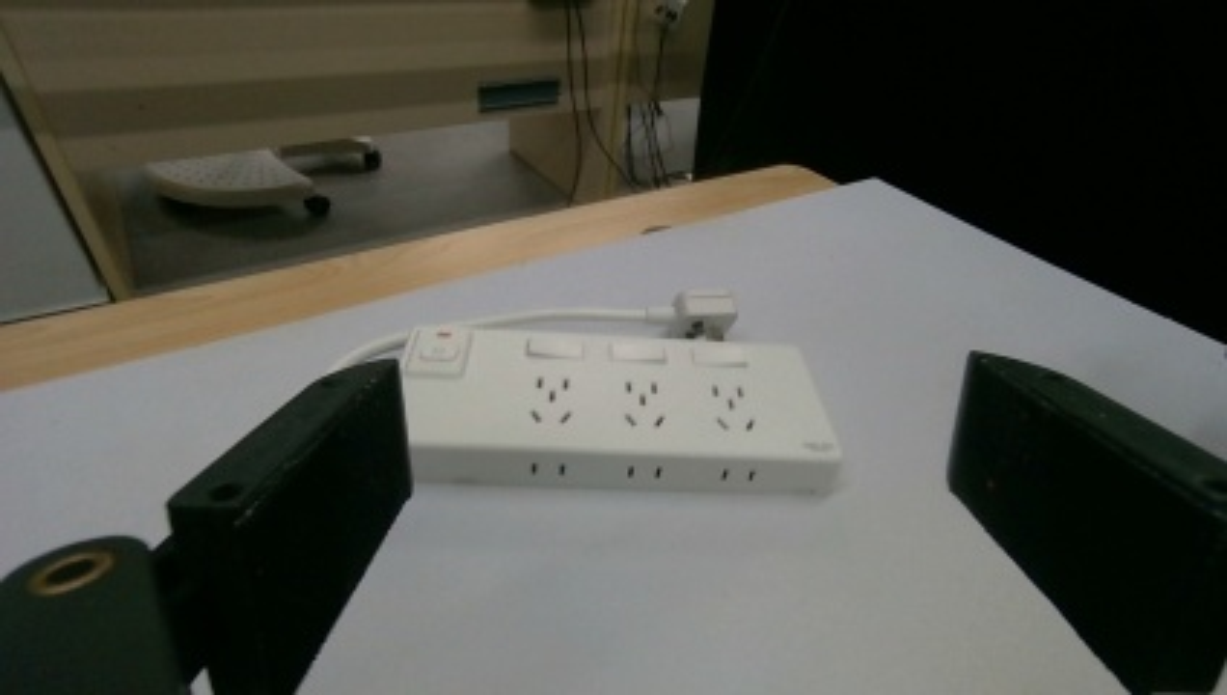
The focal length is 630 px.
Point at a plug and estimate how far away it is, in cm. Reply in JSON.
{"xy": [704, 308], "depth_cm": 36.1}
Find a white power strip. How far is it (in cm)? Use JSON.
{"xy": [539, 409], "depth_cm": 29.4}
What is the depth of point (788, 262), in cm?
48.0
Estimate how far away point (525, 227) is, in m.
0.526
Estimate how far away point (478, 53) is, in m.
1.412
